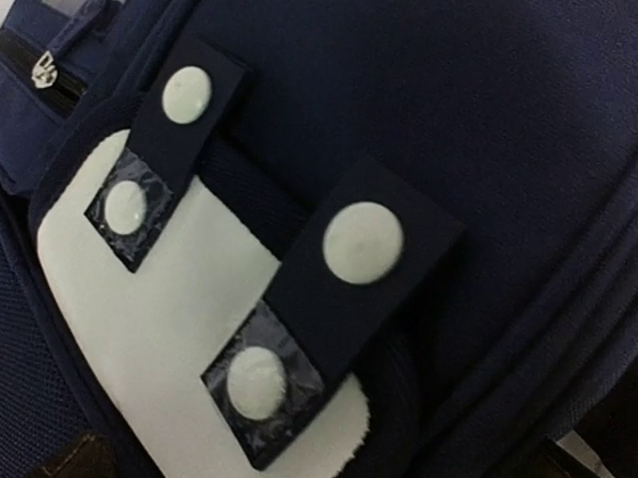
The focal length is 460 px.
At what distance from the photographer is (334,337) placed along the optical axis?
7.7 centimetres

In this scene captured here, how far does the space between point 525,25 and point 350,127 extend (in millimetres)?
42

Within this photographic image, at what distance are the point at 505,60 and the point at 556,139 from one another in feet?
0.06

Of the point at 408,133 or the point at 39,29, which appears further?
the point at 39,29

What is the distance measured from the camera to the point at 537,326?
7.0 cm

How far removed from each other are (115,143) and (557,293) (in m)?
0.11

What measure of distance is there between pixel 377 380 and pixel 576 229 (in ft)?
0.14

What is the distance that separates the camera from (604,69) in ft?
0.23

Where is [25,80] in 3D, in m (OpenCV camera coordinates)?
(-0.111, -0.060, 0.143)

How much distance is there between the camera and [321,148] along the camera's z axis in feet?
0.31

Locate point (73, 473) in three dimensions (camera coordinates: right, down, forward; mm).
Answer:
(-46, 45, 71)

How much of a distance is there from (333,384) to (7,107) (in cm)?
16.1

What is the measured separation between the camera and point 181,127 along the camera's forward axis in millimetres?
102

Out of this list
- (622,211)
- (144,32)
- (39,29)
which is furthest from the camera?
(39,29)

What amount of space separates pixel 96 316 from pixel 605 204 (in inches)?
4.49

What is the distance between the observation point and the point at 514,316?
73 mm

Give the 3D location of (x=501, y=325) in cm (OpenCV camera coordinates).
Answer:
(3.1, 1.5, 7.4)

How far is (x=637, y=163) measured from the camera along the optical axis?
0.217 feet

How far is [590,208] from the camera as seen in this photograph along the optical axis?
0.07 meters

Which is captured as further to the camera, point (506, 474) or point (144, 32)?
point (144, 32)

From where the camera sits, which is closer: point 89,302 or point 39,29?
point 89,302

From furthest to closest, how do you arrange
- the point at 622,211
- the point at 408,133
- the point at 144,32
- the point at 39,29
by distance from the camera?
1. the point at 39,29
2. the point at 144,32
3. the point at 408,133
4. the point at 622,211

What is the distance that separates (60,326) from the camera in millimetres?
115
